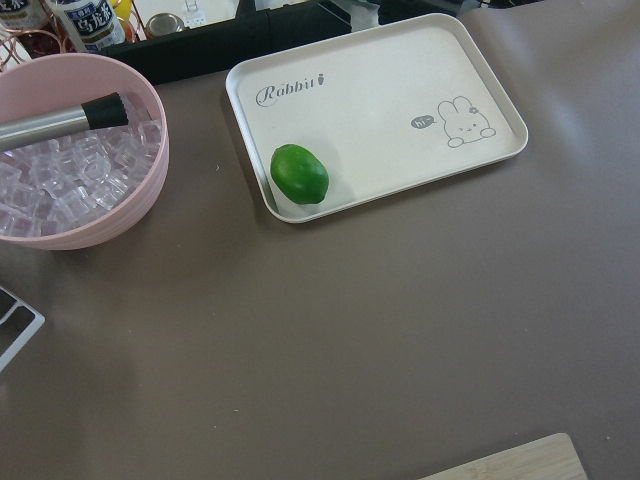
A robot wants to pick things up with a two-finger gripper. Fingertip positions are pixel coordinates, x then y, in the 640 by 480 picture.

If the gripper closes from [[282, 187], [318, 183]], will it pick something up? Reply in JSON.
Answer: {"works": false, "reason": "too_narrow"}

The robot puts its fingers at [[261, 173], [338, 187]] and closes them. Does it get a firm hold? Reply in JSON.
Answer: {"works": true}

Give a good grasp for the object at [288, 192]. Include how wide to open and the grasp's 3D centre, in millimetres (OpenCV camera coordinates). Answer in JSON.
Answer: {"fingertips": [[265, 177], [334, 180]], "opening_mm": 73, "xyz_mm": [-22, -68, 492]}

